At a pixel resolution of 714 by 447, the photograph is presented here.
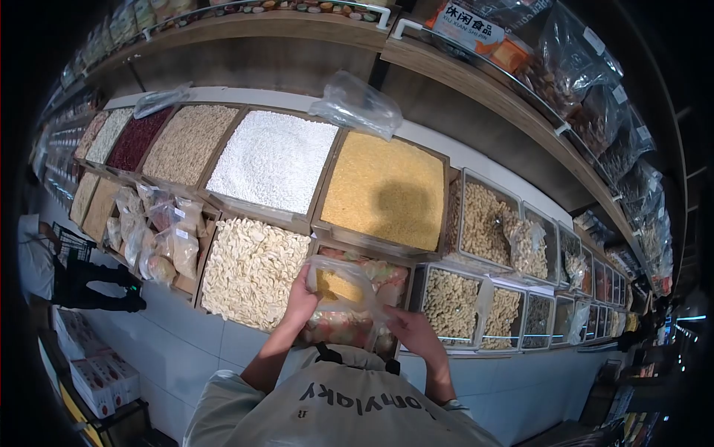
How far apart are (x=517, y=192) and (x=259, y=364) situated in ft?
3.348

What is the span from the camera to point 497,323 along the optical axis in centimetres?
85.5

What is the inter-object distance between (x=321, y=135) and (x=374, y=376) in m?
0.651

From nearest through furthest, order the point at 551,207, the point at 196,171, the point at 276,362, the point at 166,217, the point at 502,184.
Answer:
the point at 276,362, the point at 196,171, the point at 166,217, the point at 502,184, the point at 551,207

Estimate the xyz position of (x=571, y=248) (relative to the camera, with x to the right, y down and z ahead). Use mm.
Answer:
(1045, 52, 820)

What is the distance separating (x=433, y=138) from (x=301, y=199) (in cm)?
51.0

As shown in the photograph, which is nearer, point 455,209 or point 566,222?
point 455,209

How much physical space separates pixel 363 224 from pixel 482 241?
1.411ft

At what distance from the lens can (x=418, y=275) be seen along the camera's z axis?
0.823 meters

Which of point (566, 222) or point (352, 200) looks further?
point (566, 222)

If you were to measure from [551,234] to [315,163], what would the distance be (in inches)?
41.75

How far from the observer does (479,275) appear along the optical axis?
81.1 centimetres

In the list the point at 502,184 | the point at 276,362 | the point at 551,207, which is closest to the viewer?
the point at 276,362

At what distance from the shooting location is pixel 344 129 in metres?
0.599

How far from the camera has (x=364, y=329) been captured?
0.680 metres

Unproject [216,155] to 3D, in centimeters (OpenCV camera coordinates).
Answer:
(-43.5, -23.8, 51.6)

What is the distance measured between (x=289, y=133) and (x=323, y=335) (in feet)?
2.035

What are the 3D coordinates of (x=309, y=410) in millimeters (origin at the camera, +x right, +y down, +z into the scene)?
(-82, 244, 248)

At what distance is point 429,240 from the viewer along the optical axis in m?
0.581

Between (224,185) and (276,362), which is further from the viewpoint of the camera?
(224,185)

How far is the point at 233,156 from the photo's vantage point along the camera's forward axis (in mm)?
542

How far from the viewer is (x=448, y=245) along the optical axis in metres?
0.696

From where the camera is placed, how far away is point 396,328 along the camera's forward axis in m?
0.430
